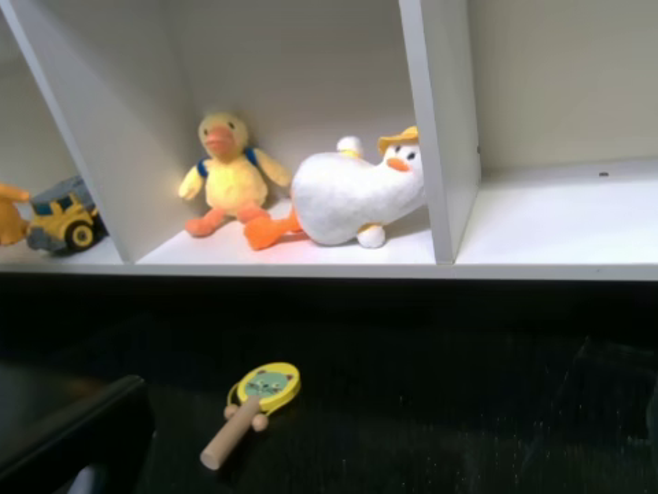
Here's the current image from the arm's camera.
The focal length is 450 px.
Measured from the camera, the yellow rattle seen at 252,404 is 338 millimeters away.
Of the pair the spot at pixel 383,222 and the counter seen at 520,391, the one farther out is the spot at pixel 383,222.
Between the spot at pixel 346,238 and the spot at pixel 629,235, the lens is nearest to the spot at pixel 629,235.
